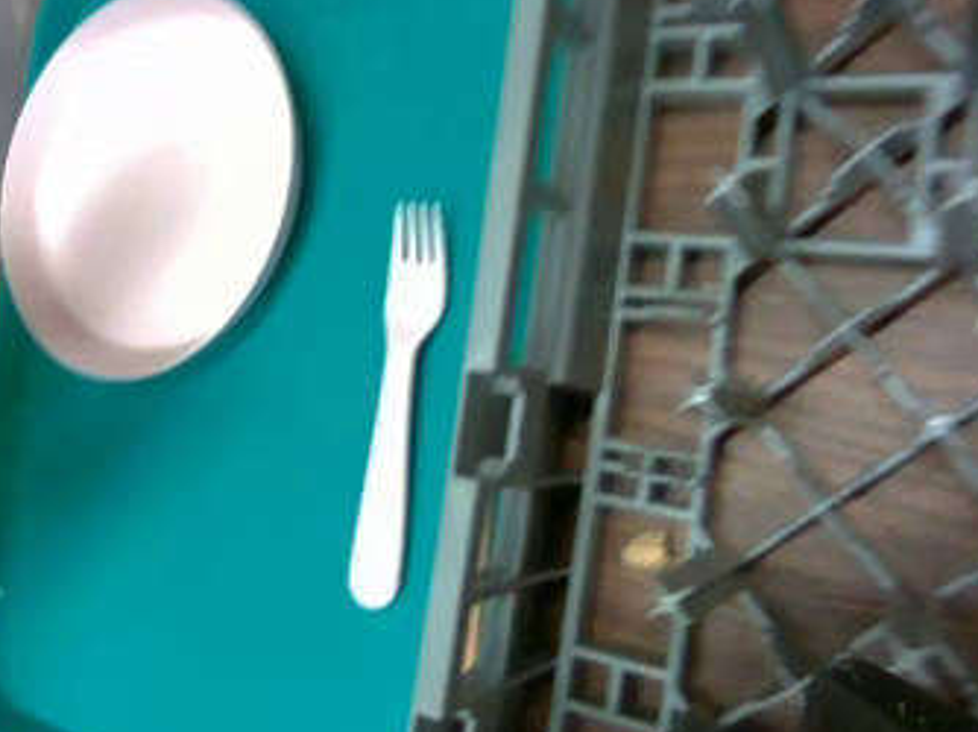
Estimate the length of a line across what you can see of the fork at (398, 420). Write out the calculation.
Physical span ~ 16.2 cm
Opposite edges: (375, 608), (426, 202)
Span in pixels = sqrt((426 - 375)**2 + (608 - 202)**2) = 409 px
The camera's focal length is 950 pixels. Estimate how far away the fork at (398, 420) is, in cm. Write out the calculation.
Distance = focal length * physical span / span in pixels = 950 * 16.2 / 409 = 37.6 cm
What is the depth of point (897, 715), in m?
0.080
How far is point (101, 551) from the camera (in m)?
0.465
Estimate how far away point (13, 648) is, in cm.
49.3
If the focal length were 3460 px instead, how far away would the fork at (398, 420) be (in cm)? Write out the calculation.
Distance = focal length * physical span / span in pixels = 3460 * 16.2 / 409 = 137.0 cm
